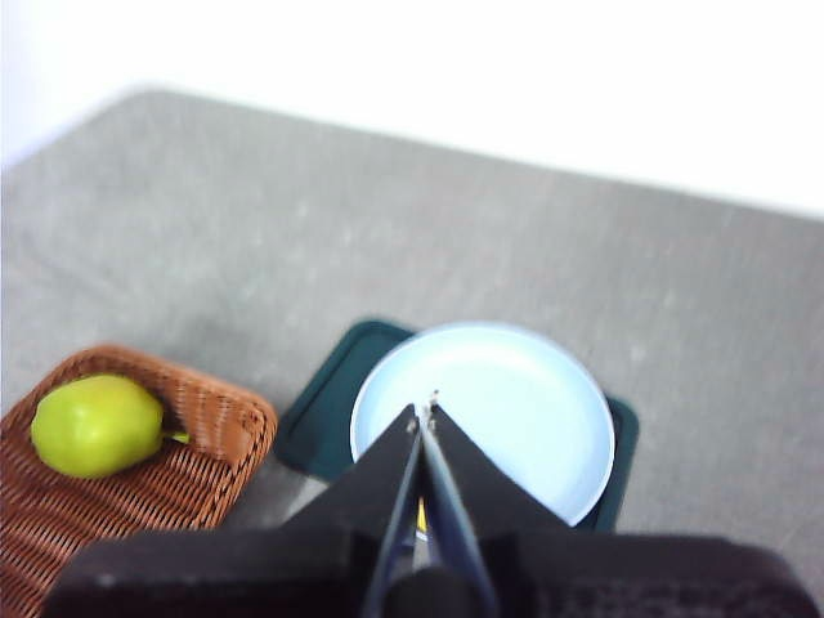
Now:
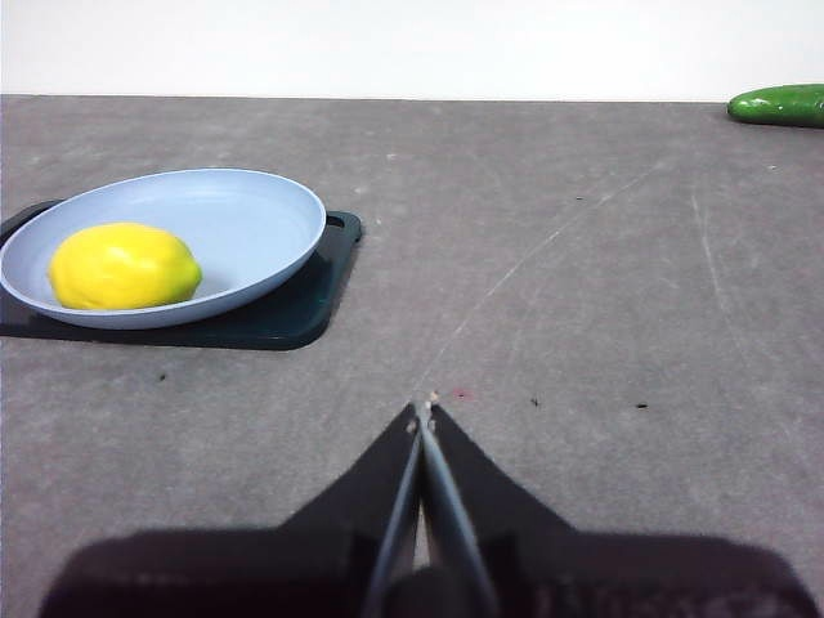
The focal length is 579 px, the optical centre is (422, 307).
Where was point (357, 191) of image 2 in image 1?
[634, 353]
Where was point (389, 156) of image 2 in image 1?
[668, 301]
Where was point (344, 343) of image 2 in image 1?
hidden
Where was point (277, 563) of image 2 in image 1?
on the gripper
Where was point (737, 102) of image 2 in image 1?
out of view
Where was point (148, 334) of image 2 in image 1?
hidden
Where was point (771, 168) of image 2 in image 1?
out of view
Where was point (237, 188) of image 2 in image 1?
[528, 354]
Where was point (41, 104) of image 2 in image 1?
[343, 143]
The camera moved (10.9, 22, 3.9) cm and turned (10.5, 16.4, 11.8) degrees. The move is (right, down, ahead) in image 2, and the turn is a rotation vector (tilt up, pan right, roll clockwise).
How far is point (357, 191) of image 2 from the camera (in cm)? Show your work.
Same point in image 1: (634, 353)
Lens distortion: small
Corrected for the turn = (634, 353) rotated by (-10.5, -16.4, -11.8) degrees = (479, 430)
Shift in y = 430 - 191 = 239 px
Pixels from centre = 430 - 307 = 123 px
Depth = (focal length * move down - pixels from centre * move ahead) / shift = (579 * 22 - 123 * 3.9) / 239 = (12738 - 479.7) / 239 = 12258.3 / 239 = 51.3 cm
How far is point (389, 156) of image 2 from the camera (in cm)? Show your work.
Same point in image 1: (668, 301)
Lens distortion: small
Corrected for the turn = (668, 301) rotated by (-10.5, -16.4, -11.8) degrees = (496, 374)
Shift in y = 374 - 156 = 218 px
Pixels from centre = 374 - 307 = 67 px
Depth = (focal length * move down - pixels from centre * move ahead) / shift = (579 * 22 - 67 * 3.9) / 218 = (12738 - 261.3) / 218 = 12476.7 / 218 = 57.2 cm
